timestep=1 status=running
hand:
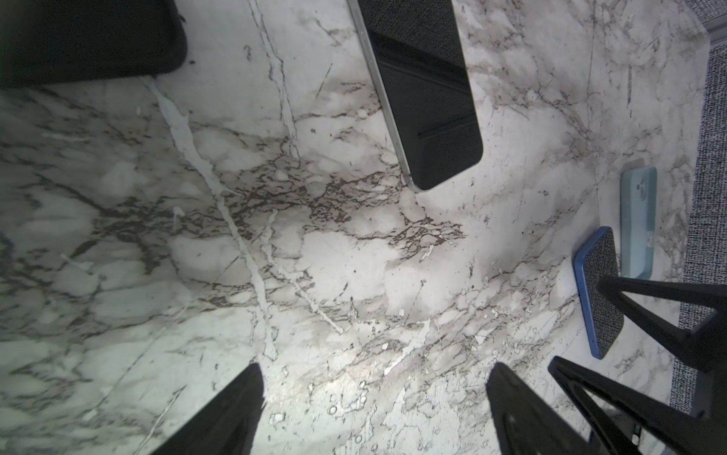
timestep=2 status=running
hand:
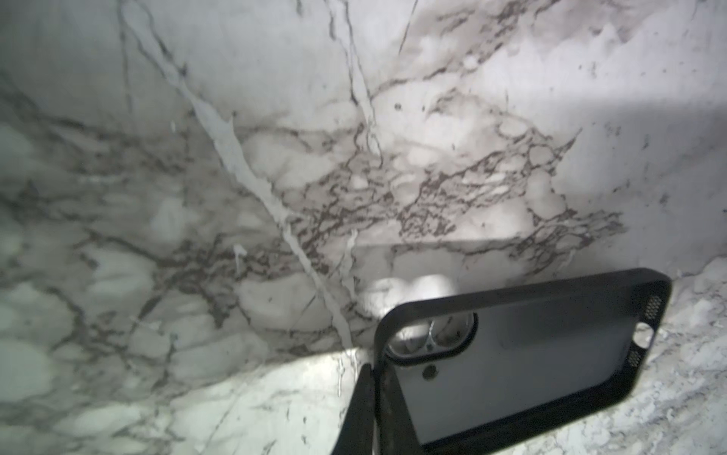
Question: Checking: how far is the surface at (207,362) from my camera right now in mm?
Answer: 95 millimeters

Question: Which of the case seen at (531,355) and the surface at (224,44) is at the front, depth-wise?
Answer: the surface at (224,44)

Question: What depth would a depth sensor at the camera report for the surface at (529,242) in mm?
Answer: 118 millimeters

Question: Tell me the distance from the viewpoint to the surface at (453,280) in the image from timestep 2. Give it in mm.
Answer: 113 millimeters

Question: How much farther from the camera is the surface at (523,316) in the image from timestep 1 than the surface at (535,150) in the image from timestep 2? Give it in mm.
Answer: 133 millimeters

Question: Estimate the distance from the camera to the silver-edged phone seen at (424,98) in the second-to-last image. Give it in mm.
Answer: 165 millimeters

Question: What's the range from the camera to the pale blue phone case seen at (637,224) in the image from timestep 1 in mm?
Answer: 346 millimeters

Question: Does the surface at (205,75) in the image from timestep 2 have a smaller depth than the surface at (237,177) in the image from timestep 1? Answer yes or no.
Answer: yes

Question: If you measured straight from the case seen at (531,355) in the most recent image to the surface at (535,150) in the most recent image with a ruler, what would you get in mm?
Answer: 89 millimeters

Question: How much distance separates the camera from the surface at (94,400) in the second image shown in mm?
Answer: 89 millimeters

